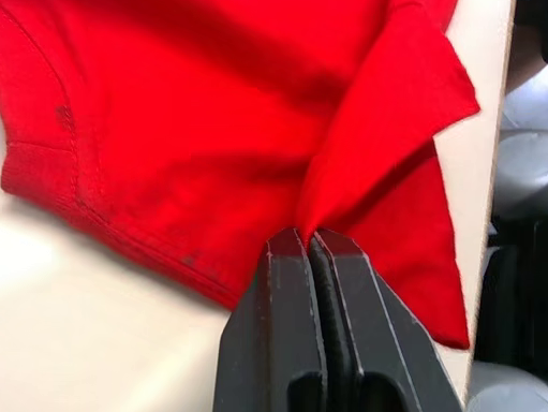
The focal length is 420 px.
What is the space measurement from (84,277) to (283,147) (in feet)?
0.211

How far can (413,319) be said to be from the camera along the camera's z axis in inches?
2.57

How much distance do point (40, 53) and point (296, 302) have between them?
99mm

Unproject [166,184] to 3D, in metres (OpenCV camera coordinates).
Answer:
(-0.026, -0.005, 0.103)

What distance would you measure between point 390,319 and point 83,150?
0.261ft

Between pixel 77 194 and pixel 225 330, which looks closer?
pixel 225 330

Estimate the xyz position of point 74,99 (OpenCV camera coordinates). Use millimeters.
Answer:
(-51, -28, 107)

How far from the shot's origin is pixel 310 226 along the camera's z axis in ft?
0.291

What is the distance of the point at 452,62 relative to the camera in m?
0.141

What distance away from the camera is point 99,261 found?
0.104 metres

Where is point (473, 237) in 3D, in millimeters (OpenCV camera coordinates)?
(72, 11, 154)

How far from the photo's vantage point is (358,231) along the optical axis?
111 mm

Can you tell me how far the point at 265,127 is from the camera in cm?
12.8

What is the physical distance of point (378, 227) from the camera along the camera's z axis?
11.4cm

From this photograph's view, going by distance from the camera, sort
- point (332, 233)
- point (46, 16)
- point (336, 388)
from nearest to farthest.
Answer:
point (336, 388) → point (332, 233) → point (46, 16)

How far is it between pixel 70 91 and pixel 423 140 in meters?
0.096

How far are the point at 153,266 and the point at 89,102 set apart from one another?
47 mm

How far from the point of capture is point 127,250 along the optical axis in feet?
0.320

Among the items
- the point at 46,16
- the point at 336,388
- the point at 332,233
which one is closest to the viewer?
the point at 336,388

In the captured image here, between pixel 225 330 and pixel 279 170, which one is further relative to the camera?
pixel 279 170

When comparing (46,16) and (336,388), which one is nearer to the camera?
(336,388)

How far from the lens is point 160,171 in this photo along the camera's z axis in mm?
104
